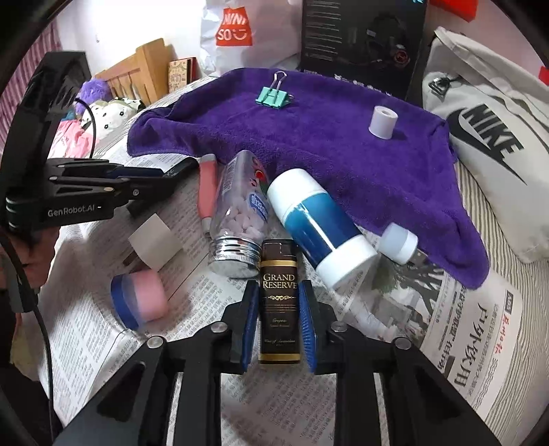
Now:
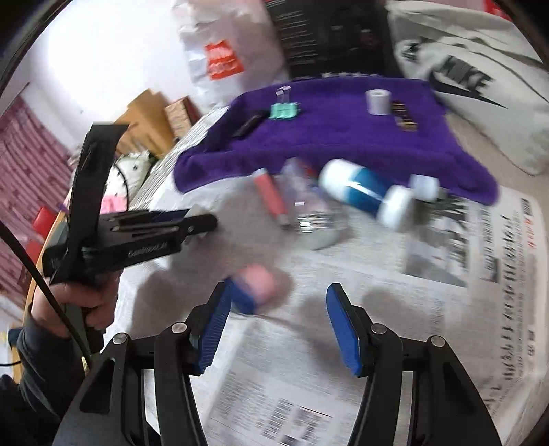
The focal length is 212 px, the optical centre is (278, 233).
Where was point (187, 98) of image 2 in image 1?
[194, 59]
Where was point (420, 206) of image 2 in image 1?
[384, 265]
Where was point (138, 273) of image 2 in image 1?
[61, 232]
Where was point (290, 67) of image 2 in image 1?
[302, 57]
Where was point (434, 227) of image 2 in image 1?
[394, 298]
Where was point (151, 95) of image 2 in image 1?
[163, 45]
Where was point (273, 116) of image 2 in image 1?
[259, 99]
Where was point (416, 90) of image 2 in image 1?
[430, 126]
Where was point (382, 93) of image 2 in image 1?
[389, 114]
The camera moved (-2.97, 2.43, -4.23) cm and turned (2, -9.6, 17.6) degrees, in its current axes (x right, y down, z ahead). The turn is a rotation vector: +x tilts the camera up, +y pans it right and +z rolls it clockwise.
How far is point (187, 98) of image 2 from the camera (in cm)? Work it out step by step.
In image 1: (194, 59)
Lens distortion: too large to triangulate
Estimated depth ≈ 65.2 cm
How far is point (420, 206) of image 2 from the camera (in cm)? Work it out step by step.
In image 1: (384, 265)
Lens distortion: too large to triangulate
Estimated depth ≈ 16.1 cm
